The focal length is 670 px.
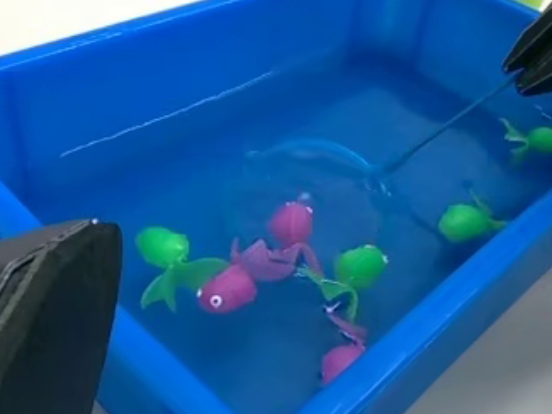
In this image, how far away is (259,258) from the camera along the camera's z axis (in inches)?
10.37

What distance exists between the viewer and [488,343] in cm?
25.6

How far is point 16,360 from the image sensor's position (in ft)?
0.21

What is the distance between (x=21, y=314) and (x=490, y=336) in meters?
0.22

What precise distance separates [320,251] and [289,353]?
5.3 cm

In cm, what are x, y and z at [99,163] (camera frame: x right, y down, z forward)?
(-7.6, -1.9, 29.5)

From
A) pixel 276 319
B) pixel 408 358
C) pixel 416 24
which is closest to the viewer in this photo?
pixel 408 358

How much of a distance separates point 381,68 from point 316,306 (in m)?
0.20

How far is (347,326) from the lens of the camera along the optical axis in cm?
24.8

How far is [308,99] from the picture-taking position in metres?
0.37

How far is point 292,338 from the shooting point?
244 mm

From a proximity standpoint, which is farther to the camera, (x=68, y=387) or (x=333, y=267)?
(x=333, y=267)

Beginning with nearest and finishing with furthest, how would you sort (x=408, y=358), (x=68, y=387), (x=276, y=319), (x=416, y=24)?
1. (x=68, y=387)
2. (x=408, y=358)
3. (x=276, y=319)
4. (x=416, y=24)

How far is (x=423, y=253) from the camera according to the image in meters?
0.28

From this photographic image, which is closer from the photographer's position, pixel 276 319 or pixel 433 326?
pixel 433 326

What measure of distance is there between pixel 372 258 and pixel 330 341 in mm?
40

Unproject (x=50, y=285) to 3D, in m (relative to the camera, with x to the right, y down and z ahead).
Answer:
(-0.024, 0.008, 0.073)

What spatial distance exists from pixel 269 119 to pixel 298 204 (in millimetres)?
76

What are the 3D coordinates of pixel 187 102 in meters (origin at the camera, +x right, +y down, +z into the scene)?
(-0.041, -0.048, 0.315)

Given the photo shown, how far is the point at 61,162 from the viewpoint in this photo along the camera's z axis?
28.6 centimetres

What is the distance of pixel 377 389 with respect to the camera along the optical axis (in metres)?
0.16

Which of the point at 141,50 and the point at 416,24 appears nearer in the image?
the point at 141,50

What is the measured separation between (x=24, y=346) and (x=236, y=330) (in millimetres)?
181
